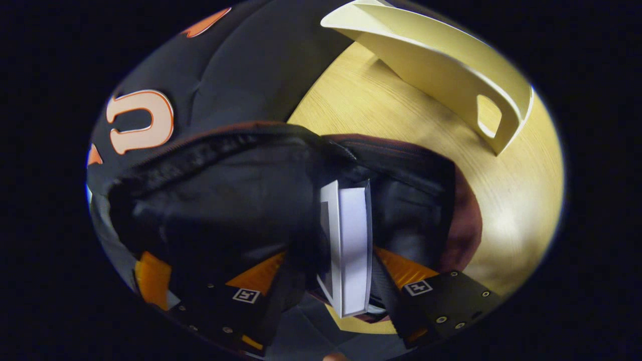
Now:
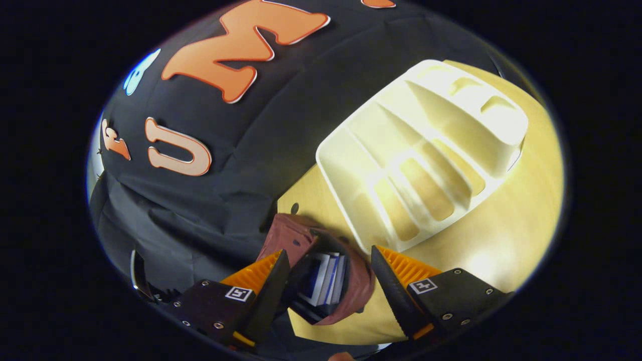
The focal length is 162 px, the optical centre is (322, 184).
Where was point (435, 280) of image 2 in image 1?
on the gripper
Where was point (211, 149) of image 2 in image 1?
[169, 95]
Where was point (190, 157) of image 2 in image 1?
[150, 118]
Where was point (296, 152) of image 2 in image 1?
[281, 70]
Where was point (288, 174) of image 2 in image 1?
[276, 105]
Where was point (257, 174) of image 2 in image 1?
[235, 113]
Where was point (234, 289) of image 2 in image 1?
on the gripper
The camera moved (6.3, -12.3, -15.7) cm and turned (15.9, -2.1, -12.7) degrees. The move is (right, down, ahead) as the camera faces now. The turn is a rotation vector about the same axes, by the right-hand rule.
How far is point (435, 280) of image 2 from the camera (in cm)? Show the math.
Same point in image 1: it moves with the camera, so can't triangulate
Depth by eye ~ 6.2 cm
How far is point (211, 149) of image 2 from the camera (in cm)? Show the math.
Same point in image 1: (169, 95)
Lens distortion: too large to triangulate
Depth by eye ~ 42.3 cm
